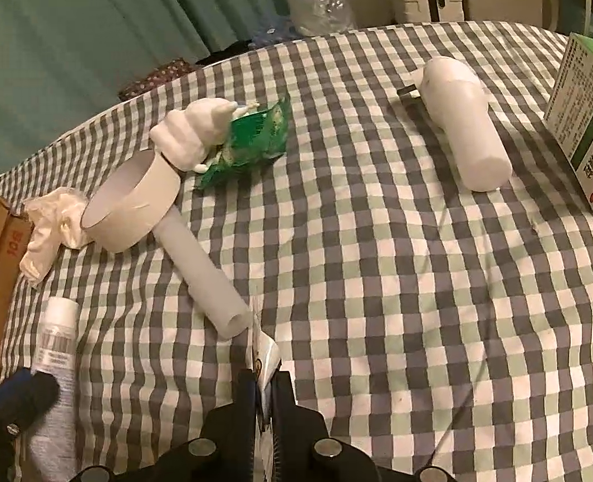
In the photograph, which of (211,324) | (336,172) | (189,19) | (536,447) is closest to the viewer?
(536,447)

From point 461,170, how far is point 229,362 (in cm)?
16.1

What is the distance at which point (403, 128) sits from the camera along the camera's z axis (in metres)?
0.21

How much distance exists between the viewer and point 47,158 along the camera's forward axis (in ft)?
1.16

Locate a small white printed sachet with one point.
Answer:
(265, 357)

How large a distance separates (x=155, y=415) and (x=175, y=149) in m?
0.17

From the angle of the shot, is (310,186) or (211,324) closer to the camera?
(211,324)

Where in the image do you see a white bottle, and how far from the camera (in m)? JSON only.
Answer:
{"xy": [466, 132], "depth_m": 0.164}

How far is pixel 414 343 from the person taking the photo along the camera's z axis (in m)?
0.14

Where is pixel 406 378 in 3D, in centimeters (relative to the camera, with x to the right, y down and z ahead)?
(4.9, 5.8, 13.6)

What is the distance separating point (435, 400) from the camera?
0.13m

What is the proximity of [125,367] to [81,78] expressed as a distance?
1224mm

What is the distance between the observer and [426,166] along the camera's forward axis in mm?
191

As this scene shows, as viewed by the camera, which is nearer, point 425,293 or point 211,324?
point 425,293

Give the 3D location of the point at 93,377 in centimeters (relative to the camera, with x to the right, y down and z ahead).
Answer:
(-12.9, 8.4, 18.0)

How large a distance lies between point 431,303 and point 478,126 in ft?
0.32

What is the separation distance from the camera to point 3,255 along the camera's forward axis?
251mm

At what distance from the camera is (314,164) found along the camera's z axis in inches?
8.45

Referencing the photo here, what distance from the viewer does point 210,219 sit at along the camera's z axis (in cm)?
21.7
